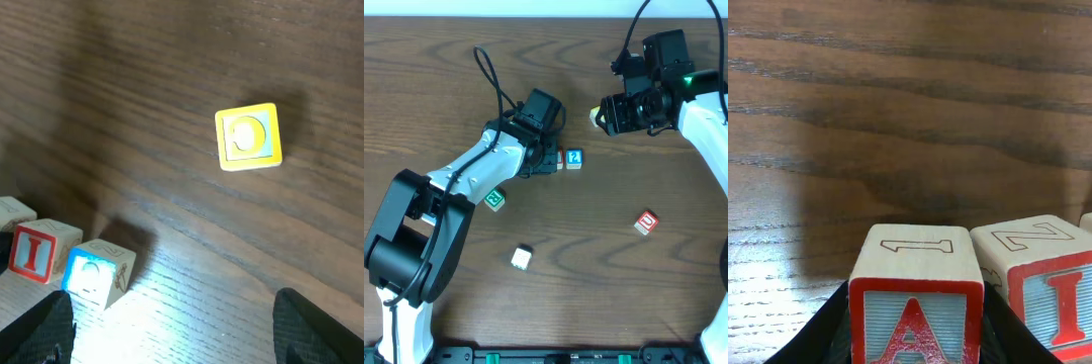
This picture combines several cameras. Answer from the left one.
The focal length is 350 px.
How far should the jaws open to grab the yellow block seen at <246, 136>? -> Around 1.2 inches.
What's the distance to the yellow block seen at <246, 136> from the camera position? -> Around 6.7 inches.
